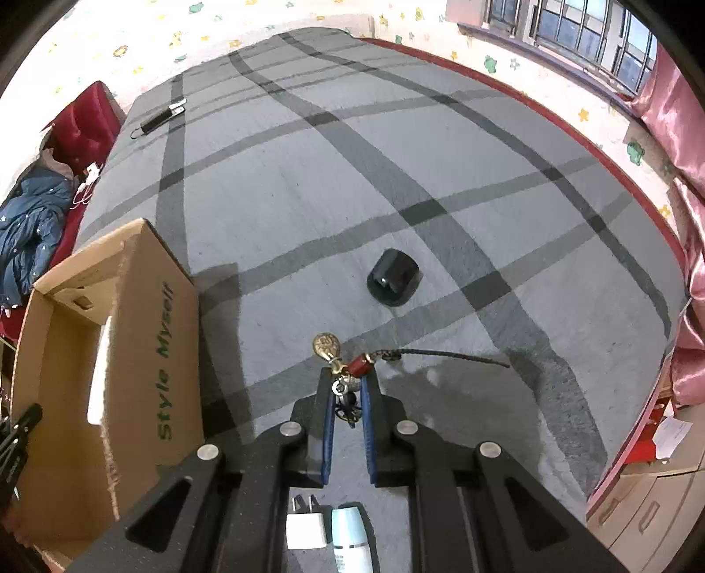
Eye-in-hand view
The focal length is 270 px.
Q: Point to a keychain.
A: [341, 366]
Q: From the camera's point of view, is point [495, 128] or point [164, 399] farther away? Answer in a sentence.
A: Point [495, 128] is the more distant one.
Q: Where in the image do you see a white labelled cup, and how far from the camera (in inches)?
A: I can't spot any white labelled cup.
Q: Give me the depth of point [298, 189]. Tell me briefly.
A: Roughly 12.9 in from the viewpoint.
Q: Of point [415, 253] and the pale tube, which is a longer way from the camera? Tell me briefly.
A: Point [415, 253], by depth.
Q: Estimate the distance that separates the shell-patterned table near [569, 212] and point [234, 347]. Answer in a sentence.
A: I'd need a view that shows the shell-patterned table, and this one doesn't.
